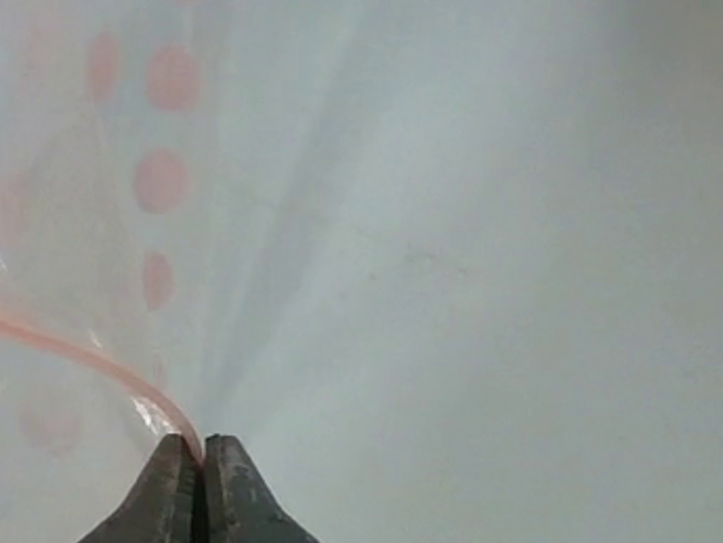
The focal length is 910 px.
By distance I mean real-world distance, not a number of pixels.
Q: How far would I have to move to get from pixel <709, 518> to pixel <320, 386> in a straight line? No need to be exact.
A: 159 mm
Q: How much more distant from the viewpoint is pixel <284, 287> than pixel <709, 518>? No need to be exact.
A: 97 mm
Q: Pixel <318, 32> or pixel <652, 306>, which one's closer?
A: pixel <652, 306>
